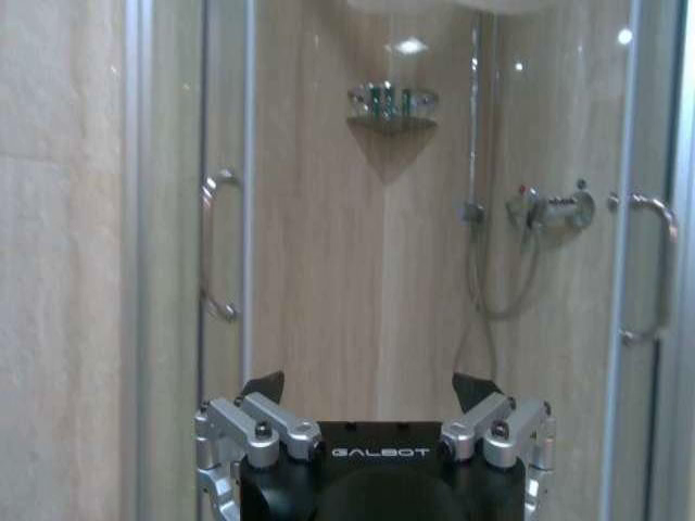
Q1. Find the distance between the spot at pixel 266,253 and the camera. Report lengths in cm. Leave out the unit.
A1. 95.5

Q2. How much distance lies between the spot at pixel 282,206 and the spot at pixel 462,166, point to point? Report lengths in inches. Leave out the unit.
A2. 20.8

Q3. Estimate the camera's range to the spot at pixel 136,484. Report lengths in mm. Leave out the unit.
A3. 690

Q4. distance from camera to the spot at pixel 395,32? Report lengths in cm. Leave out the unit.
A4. 121.9

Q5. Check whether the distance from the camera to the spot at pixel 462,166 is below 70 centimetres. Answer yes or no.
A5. no

